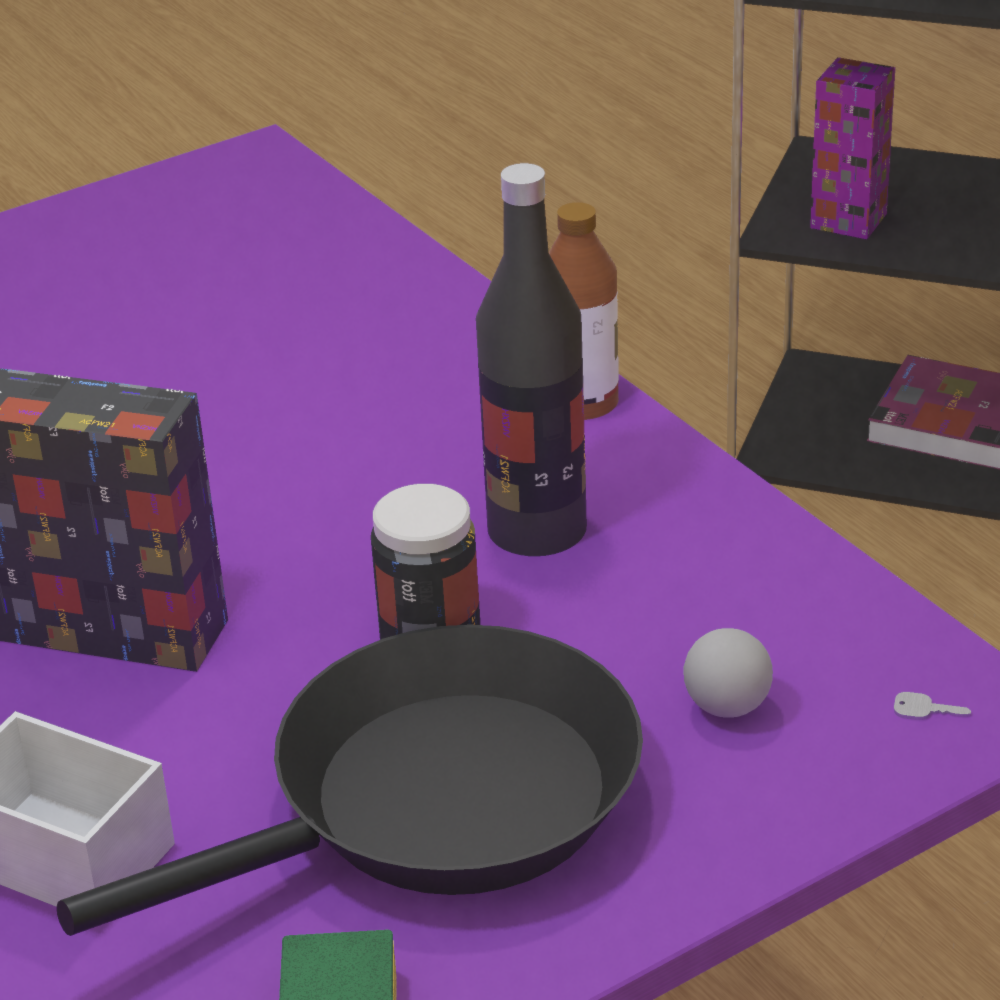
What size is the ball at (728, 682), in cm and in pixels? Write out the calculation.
True size ~ 6.0 cm
Endpoints: (728, 628), (728, 717)
Apparent size = 717 - 628 = 89 px
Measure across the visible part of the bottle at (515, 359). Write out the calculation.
True size ~ 7.5 cm
Endpoints: (478, 361), (582, 358)
Apparent size = sqrt((582 - 478)**2 + (361 - 358)**2) = 104 px
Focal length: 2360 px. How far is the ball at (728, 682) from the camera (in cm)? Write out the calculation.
Depth = focal length * true size / apparent size = 2360 * 6.0 / 89 = 159.1 cm
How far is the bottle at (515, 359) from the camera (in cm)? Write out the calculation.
Depth = focal length * true size / apparent size = 2360 * 7.5 / 104 = 170.2 cm
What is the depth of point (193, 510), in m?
1.627
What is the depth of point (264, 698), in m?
1.647
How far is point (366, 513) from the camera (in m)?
1.822
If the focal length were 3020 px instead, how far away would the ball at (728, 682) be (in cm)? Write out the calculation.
Depth = focal length * true size / apparent size = 3020 * 6.0 / 89 = 203.6 cm
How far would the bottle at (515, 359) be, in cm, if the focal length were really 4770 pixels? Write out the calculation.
Depth = focal length * true size / apparent size = 4770 * 7.5 / 104 = 344.0 cm
